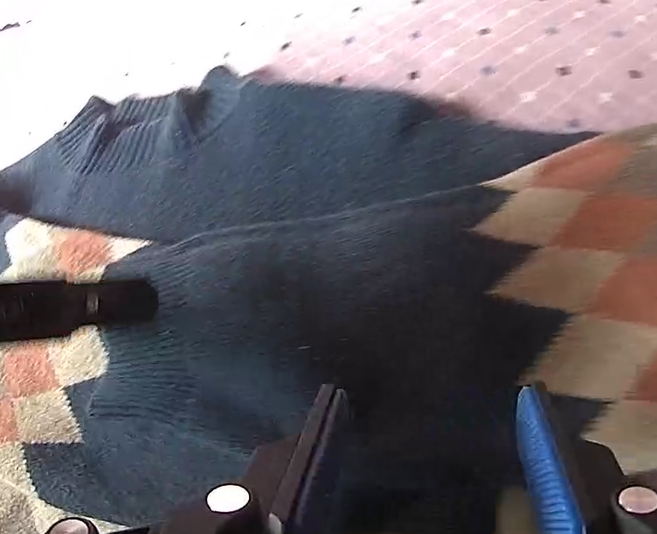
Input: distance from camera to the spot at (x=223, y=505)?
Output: Approximately 79 mm
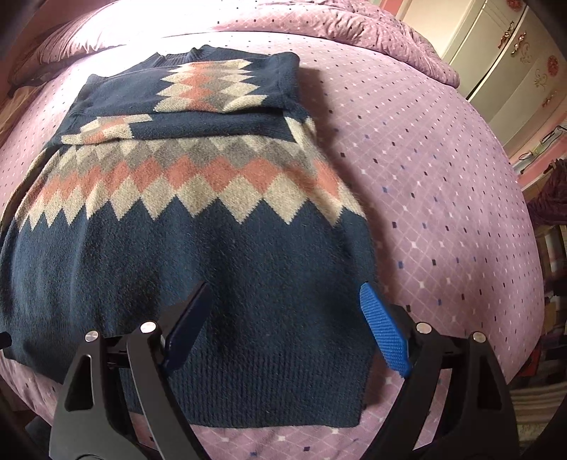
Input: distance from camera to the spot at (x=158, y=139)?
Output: Approximately 228 mm
